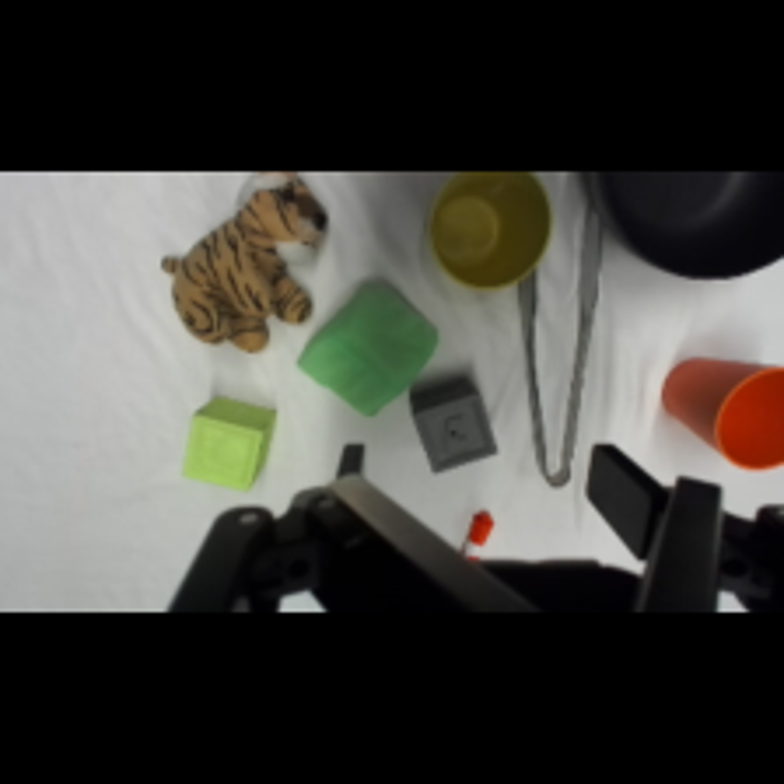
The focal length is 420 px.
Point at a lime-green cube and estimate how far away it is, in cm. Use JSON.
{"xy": [229, 442], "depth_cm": 33.7}
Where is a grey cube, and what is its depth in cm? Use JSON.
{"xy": [453, 421], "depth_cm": 33.7}
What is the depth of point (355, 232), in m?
0.342
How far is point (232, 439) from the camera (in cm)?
33.7
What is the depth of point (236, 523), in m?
0.098
